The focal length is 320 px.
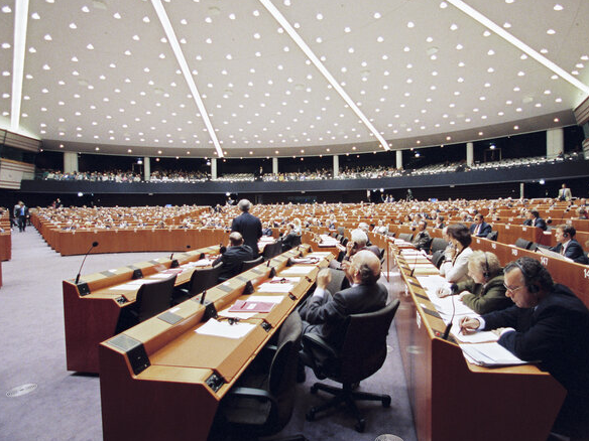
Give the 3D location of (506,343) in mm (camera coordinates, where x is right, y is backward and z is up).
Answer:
(1161, -1667, -673)

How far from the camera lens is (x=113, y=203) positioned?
93.2 feet

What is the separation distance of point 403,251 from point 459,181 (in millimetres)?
18367

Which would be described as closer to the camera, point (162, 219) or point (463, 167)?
point (162, 219)

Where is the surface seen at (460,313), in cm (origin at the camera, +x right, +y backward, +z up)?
(120, -223, -67)

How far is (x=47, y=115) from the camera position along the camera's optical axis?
20451mm

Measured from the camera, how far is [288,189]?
26.9 metres

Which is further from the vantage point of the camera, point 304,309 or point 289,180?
point 289,180

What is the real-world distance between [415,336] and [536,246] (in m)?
4.04

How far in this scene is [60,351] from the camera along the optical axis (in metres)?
3.41

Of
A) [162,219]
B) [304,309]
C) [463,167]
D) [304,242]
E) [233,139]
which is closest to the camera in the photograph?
[304,309]

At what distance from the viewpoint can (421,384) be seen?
5.86 feet

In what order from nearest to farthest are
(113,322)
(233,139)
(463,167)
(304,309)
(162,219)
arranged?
1. (304,309)
2. (113,322)
3. (162,219)
4. (463,167)
5. (233,139)

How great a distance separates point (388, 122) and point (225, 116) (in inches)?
417

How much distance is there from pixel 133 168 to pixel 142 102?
1272 centimetres

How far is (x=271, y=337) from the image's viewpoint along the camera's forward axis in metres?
2.19

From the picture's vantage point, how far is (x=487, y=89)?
14.7 meters

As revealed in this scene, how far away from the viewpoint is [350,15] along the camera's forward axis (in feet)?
38.7

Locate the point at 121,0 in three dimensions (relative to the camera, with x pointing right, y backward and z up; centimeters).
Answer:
(-610, -1198, 786)

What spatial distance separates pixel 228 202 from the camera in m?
27.5

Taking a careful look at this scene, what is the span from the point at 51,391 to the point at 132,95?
61.1 ft

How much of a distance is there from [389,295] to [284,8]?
39.3 ft

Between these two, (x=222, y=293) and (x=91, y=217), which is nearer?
(x=222, y=293)
